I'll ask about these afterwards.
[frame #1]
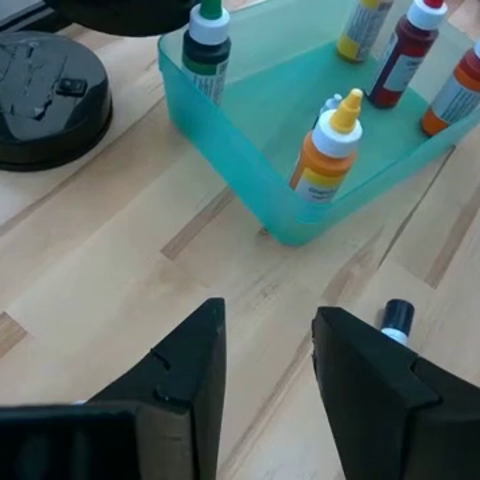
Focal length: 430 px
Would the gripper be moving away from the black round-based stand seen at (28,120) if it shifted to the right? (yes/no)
Yes.
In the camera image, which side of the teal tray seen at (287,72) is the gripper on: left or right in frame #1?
Left.
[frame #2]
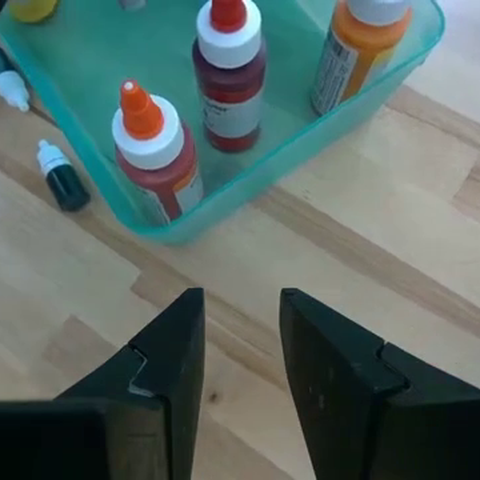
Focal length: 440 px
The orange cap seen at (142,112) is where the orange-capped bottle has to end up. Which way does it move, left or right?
Left.
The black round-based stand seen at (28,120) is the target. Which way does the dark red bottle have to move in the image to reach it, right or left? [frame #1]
Left.
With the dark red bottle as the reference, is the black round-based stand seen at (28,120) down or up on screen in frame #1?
Down.
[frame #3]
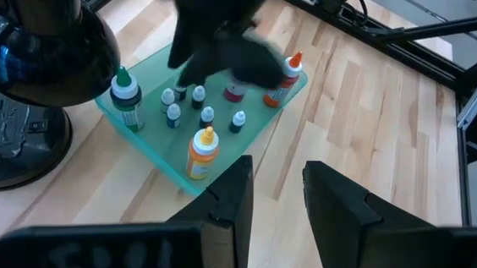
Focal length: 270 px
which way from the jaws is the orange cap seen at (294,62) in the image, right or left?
Right.
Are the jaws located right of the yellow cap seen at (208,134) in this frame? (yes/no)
Yes.
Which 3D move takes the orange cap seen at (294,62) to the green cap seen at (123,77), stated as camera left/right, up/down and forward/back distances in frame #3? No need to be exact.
Left: 20 cm; down: 4 cm; back: 9 cm.
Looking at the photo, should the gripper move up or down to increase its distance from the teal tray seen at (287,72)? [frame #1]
Down.
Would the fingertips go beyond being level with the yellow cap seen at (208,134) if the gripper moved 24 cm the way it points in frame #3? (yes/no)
Yes.
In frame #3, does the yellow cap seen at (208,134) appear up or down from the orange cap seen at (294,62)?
Down.
